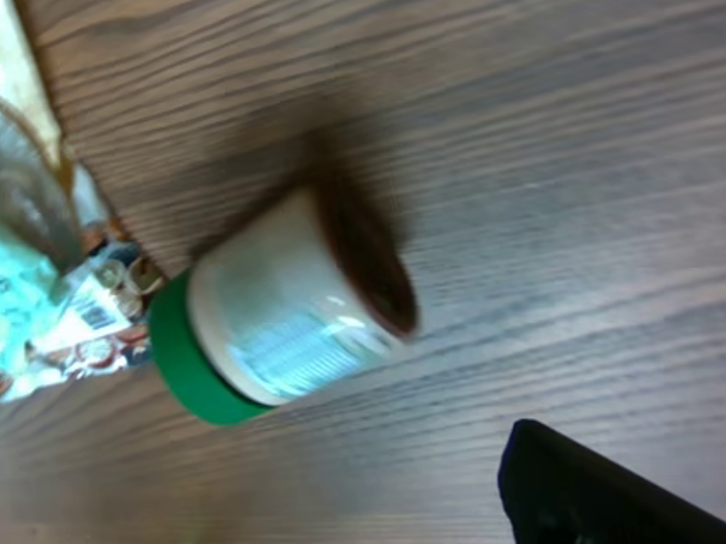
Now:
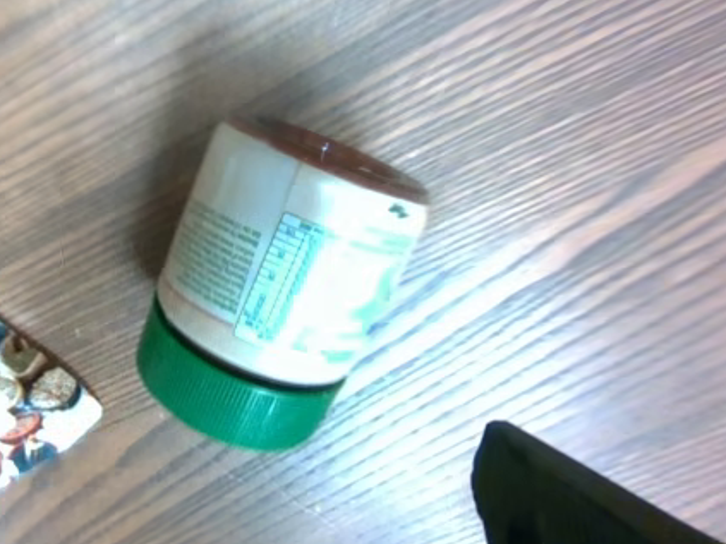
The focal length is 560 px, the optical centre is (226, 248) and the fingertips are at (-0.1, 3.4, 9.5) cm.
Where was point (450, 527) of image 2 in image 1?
[478, 511]
